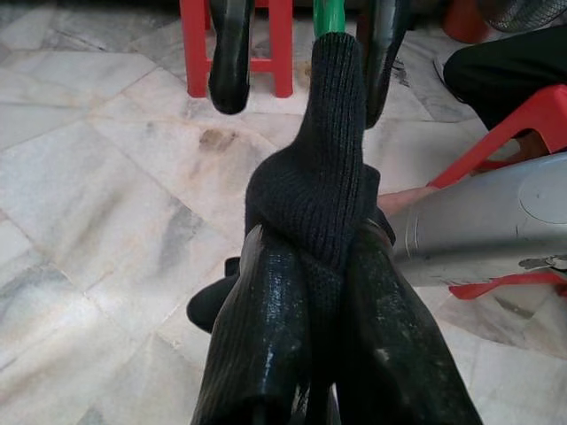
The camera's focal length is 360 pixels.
distance from camera to pixel (191, 162) (mm)	1014
greater camera distance (pixel (490, 411), pixel (431, 96))	pixel (431, 96)
real distance pixel (167, 212) to pixel (172, 100) (mm)	400
Euclidean pixel (5, 253)–pixel (191, 162) (mm)	501
point-to-point distance pixel (490, 411)–pixel (431, 96) (mm)	943
pixel (167, 212) depth (from camera) (mm)	933
depth to pixel (96, 42) (mm)	1210
